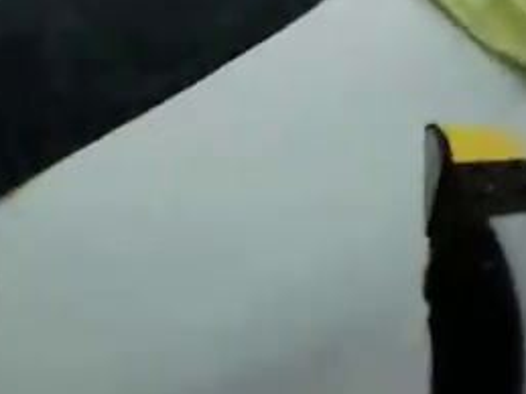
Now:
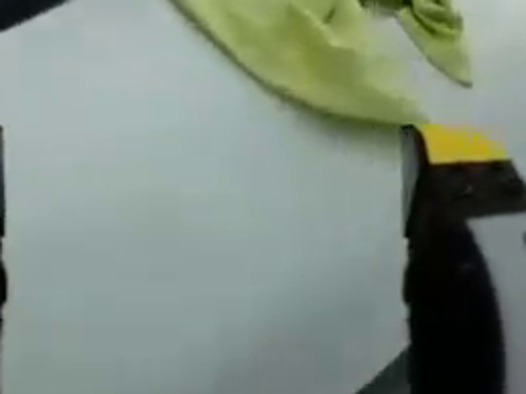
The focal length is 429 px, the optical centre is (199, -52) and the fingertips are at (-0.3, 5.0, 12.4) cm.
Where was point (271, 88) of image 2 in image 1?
[494, 54]
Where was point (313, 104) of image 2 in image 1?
[522, 63]
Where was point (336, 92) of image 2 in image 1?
out of view
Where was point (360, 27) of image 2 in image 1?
out of view
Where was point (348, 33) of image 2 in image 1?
out of view
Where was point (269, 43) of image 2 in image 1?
[482, 17]
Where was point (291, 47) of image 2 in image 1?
[499, 19]
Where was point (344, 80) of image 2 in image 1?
out of view
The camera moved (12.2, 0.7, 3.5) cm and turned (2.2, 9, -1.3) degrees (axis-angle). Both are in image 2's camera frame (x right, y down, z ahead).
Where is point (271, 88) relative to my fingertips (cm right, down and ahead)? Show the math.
Same point in image 1: (494, 54)
Lens distortion: too large to triangulate
Depth ≈ 23.7 cm
Right of the camera ≈ 4.2 cm
Down from the camera ≈ 8.1 cm
From the fingertips = (right, down, depth) − fingertips = (4.2, 8.1, 23.7) − (-0.3, 5.0, 12.4) = (4.5, 3.1, 11.3) cm
Would closing now pinch that exact spot? no
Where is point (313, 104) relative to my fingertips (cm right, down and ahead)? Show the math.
Same point in image 1: (522, 63)
Lens distortion: too large to triangulate
Depth ≈ 23.0 cm
Right of the camera ≈ 6.6 cm
Down from the camera ≈ 9.0 cm
From the fingertips = (right, down, depth) − fingertips = (6.6, 9.0, 23.0) − (-0.3, 5.0, 12.4) = (6.9, 4.0, 10.6) cm
Would closing now pinch that exact spot? no
